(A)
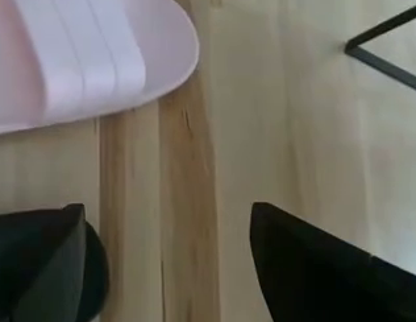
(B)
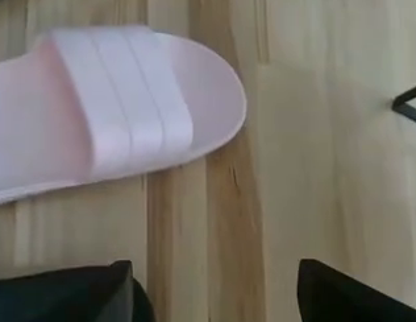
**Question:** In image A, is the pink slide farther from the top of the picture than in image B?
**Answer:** no

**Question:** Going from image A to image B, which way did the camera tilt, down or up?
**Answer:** up

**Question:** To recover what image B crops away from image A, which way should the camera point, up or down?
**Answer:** down

